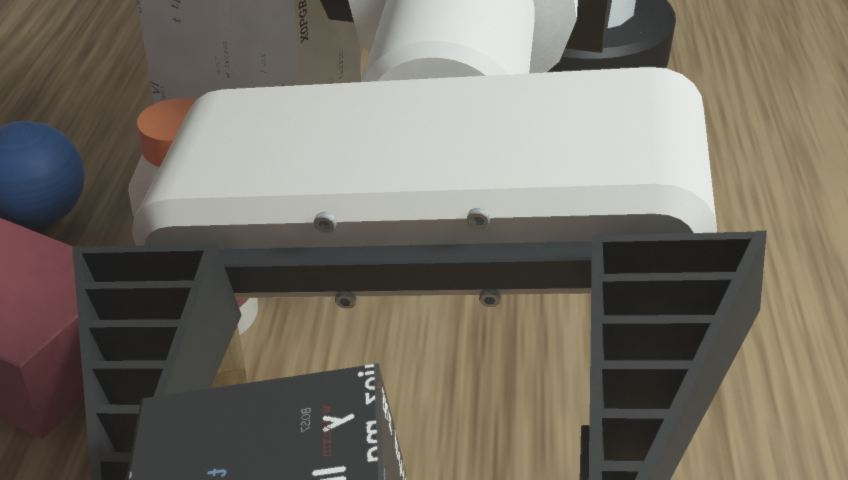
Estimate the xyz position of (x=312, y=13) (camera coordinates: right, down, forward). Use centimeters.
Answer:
(-4.3, -8.6, 40.8)

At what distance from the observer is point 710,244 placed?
0.21 meters

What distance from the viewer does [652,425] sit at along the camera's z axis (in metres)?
0.19

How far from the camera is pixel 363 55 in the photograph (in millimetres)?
653

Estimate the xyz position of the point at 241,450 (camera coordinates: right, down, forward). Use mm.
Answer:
(-31, 36, 182)

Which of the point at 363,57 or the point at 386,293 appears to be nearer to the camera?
the point at 386,293

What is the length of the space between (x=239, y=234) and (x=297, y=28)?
0.18m

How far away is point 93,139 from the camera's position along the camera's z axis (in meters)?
0.58

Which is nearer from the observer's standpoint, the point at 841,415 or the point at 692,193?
the point at 692,193

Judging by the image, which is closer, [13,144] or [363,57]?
[13,144]

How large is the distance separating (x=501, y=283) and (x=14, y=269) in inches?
10.57

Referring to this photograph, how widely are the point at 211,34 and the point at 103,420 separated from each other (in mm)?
261

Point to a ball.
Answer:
(38, 174)

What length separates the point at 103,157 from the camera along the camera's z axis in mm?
564

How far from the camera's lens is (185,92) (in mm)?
473

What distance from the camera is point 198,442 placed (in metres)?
0.18

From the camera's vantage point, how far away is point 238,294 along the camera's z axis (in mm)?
255

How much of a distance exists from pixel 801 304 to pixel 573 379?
119 millimetres
